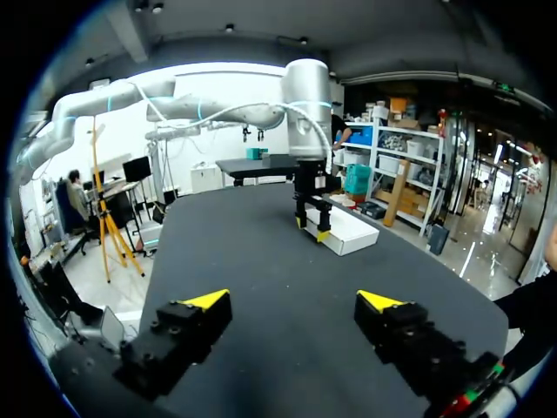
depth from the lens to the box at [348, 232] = 45.0 cm
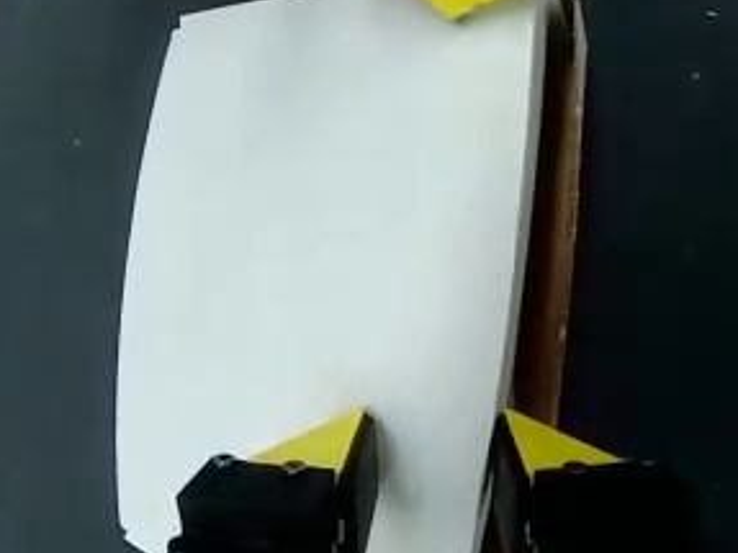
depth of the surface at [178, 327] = 14.6 cm
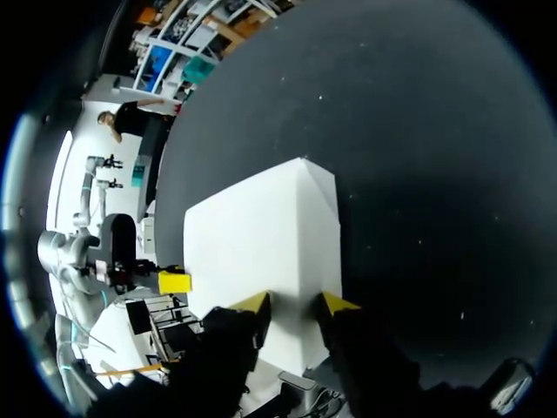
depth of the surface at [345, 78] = 13.2 cm
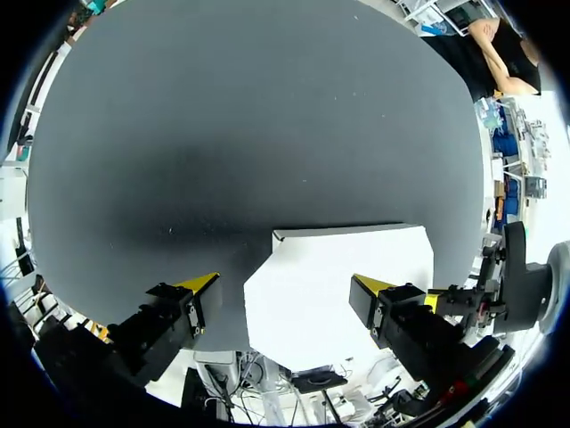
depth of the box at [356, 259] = 18.0 cm
